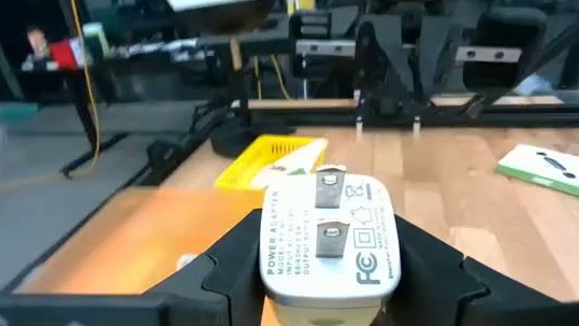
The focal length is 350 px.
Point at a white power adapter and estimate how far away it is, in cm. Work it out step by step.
Position in the image: (329, 250)
Opposite edges: (260, 249), (397, 249)
Apparent span = 397 - 260 = 137 px
Real span ~ 3.1 cm
Distance = focal length * real span / apparent span = 350 * 3.1 / 137 = 7.9 cm
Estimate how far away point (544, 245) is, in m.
0.37
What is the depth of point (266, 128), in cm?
65.3
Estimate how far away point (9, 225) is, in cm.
210.3
